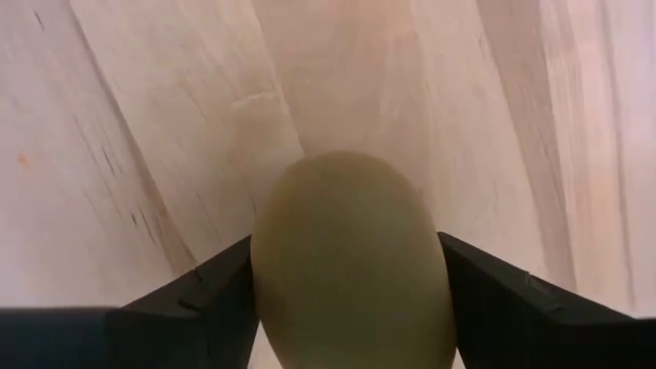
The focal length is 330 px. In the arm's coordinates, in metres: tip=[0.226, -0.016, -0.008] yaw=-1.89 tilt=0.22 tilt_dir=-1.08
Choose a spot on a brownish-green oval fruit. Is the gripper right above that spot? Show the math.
Brownish-green oval fruit: at (349, 255)
Going straight down, the gripper lands at: (356, 243)
Offset right in the image ≈ -0.011 m
Offset up in the image ≈ 0.010 m, ignoring height (the point only appears below the landing spot because of the viewpoint)
Image right, in the arm's axes = (cos(yaw), sin(yaw)) = (cos(-1.89), sin(-1.89)) = (-0.314, -0.949)
Image up, in the arm's axes = (-sin(yaw), cos(yaw)) = (0.949, -0.314)
Move = offset right * image right + offset up * image up = -0.011 * (-0.314, -0.949) + 0.010 * (0.949, -0.314) = (0.013, 0.007) m
New position = tip + move = (0.226, -0.016) + (0.013, 0.007) = (0.239, -0.009) m
Distance to move = sqrt(0.013^2 + 0.007^2) = 0.015 m
Lined up (within 0.02 m)? 0.015 < 0.02, so yes
